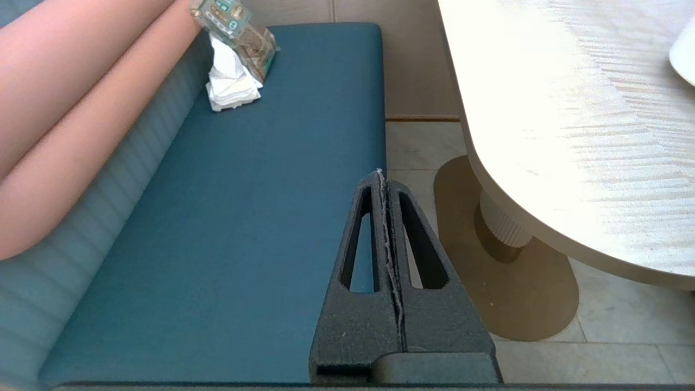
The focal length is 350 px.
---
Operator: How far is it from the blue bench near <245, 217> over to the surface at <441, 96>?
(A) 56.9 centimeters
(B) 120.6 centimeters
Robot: B
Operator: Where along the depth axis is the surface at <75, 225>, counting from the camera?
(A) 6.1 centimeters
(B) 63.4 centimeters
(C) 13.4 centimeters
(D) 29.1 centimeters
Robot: B
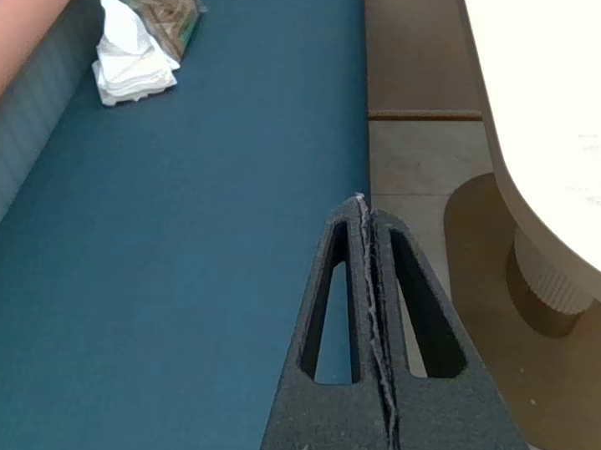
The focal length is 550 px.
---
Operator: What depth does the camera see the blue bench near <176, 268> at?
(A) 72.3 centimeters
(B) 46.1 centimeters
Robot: A
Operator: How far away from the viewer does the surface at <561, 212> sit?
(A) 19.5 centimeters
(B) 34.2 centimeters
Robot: B
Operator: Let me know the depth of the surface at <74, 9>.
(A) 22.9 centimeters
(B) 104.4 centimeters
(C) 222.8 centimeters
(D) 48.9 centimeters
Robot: B
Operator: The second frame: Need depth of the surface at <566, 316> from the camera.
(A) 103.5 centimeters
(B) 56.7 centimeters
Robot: A
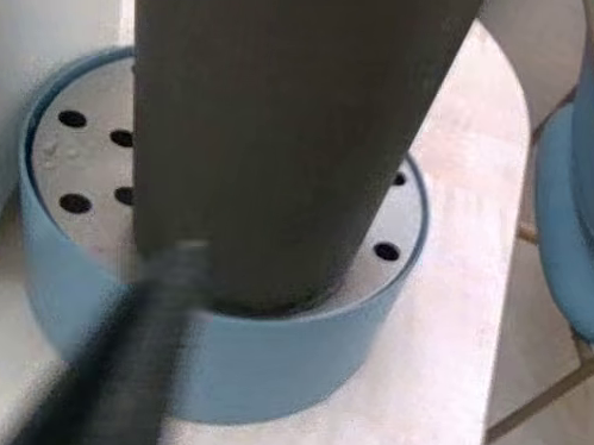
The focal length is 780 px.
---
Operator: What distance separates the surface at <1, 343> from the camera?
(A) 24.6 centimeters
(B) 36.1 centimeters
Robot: A
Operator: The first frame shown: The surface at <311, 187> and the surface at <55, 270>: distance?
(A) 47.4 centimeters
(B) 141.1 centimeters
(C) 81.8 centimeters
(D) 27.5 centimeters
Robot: A
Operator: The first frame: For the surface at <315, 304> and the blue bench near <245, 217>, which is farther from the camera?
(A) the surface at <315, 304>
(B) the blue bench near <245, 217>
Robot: B
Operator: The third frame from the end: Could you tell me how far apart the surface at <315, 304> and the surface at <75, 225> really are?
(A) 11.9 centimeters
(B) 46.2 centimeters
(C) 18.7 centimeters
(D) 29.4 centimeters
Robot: B
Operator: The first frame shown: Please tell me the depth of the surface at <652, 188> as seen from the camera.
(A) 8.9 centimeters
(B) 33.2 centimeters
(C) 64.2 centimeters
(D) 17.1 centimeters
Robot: B
